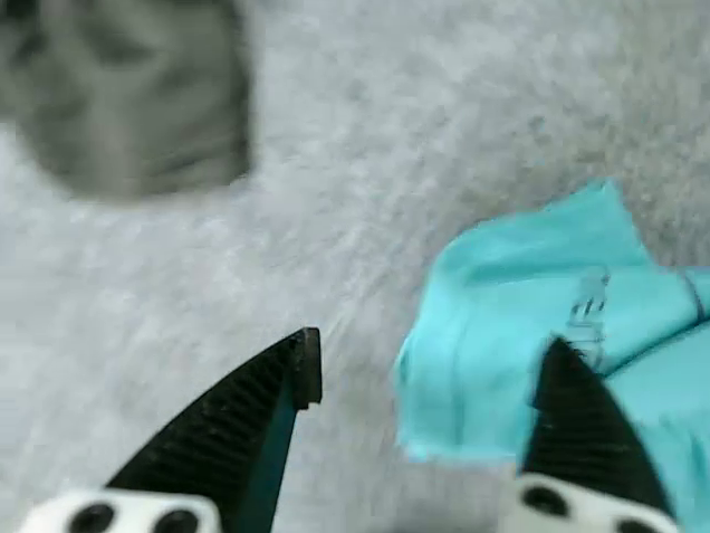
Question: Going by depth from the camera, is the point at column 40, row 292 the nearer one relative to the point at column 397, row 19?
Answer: no

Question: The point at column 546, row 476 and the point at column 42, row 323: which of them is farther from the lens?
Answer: the point at column 42, row 323

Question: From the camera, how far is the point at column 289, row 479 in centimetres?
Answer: 26.2 cm

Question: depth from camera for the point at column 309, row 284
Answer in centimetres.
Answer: 23.2 cm

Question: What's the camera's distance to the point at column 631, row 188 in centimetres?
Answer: 21.4 cm

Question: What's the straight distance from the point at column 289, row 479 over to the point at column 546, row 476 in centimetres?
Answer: 20.4 cm

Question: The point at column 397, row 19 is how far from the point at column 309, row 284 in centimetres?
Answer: 11.6 cm

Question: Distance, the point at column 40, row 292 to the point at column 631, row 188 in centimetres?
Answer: 26.1 cm

